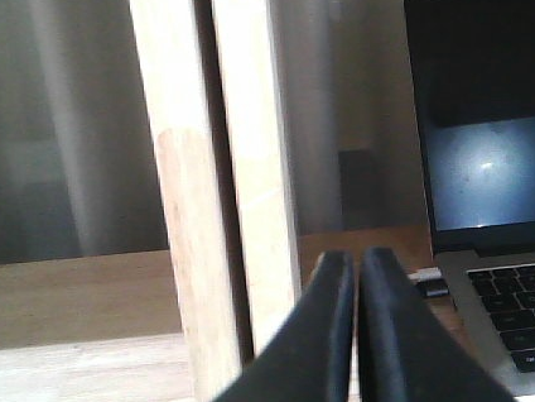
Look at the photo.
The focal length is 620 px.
Input: How far the fingers are from the post at (250, 114)? Roughly is fine. Reply in plain English.
Output: My estimate: 110 mm.
